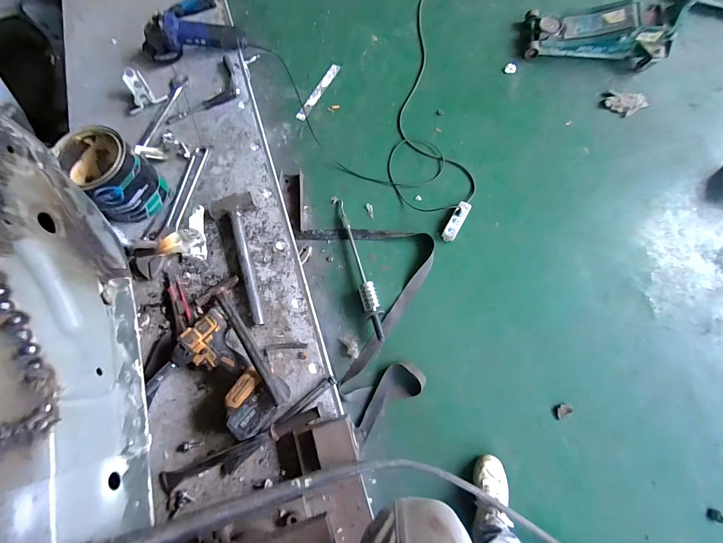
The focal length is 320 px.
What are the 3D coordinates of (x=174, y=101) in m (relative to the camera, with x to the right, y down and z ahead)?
(-0.527, -0.479, 0.913)

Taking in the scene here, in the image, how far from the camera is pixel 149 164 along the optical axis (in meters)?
0.805

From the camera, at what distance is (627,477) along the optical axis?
106.4cm

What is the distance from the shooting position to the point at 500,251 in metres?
1.343

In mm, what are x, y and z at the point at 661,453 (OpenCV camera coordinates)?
(993, 603, 1069)

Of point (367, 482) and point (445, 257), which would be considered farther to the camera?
point (445, 257)

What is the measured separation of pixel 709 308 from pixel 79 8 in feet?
8.296

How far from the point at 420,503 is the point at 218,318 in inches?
19.57

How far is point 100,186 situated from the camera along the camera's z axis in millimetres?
665

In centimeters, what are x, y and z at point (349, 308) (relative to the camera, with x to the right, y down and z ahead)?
(-4.6, 14.2, 125.2)

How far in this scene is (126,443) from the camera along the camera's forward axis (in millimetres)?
306

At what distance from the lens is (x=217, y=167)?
2.777ft

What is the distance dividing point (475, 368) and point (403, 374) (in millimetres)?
256

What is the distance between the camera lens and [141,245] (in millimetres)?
440

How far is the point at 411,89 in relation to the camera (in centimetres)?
160.9

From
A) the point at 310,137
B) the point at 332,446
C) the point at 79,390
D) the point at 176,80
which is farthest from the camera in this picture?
the point at 310,137

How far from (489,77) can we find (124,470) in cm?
198.0

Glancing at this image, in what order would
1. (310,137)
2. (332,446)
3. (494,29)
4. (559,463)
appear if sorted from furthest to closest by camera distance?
(494,29) → (310,137) → (559,463) → (332,446)

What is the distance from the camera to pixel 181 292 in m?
0.727

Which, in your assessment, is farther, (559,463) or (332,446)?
(559,463)

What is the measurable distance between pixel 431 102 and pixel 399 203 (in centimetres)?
60.2

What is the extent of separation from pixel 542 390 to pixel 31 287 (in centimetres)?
132.2

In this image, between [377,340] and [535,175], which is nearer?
[377,340]
